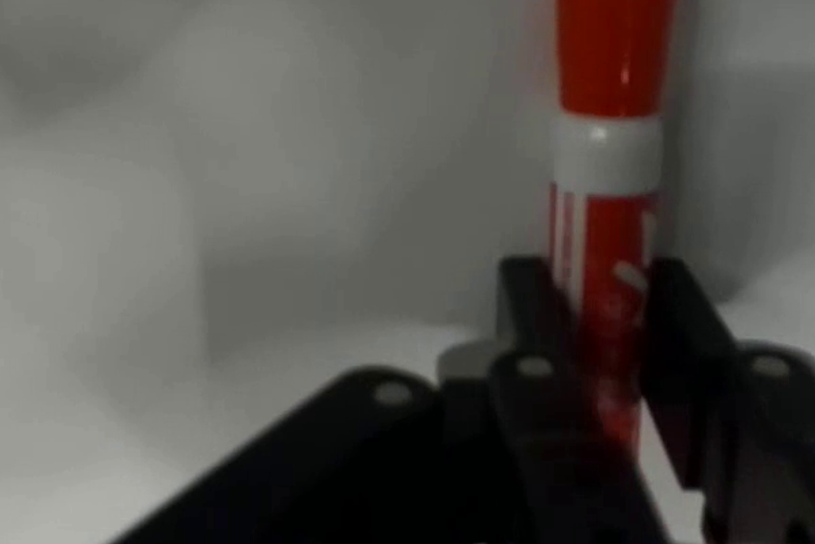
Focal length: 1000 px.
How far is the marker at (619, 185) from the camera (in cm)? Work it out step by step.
Real size ≈ 1.6 cm
Opposite edges: (553, 184), (657, 186)
Size in pixels = sqrt((657 - 553)^2 + (186 - 184)^2) = 104 px
Depth = focal length * real size / size in pixels = 1000 * 1.6 / 104 = 15.4 cm
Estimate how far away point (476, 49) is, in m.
0.16
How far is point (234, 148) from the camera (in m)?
0.16
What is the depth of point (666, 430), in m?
0.15
